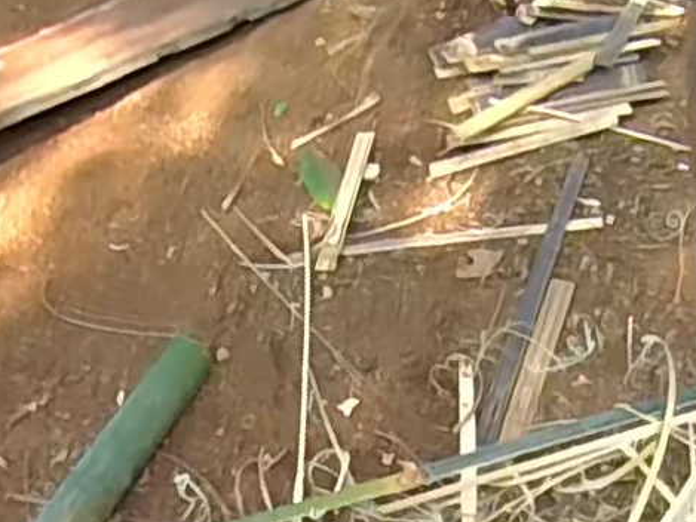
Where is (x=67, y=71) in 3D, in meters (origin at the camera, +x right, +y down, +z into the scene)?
(-0.429, -0.291, 1.511)

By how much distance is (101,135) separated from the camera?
1.449m

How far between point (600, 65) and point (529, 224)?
28.7 cm

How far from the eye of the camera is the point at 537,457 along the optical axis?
94.4cm

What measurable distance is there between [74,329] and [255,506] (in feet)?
1.191

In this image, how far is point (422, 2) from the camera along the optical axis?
4.468 ft

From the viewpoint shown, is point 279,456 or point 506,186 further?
point 506,186

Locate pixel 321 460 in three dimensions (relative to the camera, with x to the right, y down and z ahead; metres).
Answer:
(-0.026, 0.212, 0.977)

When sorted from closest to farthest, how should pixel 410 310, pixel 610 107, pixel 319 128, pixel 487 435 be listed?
1. pixel 487 435
2. pixel 410 310
3. pixel 610 107
4. pixel 319 128

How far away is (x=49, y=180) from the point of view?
138.4 cm

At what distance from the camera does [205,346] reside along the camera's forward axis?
1.100 metres

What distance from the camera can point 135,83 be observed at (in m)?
1.516

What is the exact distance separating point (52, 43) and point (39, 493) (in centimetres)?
89.1

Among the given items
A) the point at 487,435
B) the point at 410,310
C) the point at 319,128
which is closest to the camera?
the point at 487,435

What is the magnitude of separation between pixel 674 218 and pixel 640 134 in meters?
0.143

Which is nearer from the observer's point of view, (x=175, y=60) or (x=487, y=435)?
(x=487, y=435)

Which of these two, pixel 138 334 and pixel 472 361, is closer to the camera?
pixel 472 361

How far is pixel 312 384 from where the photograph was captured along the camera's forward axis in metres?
1.051

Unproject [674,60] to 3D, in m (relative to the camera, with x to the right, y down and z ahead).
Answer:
(0.489, -0.300, 1.349)

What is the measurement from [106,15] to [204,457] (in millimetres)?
993

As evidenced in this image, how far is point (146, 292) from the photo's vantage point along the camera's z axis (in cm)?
118.3

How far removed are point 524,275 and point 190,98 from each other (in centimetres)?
65.2

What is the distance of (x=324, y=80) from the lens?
4.686 feet
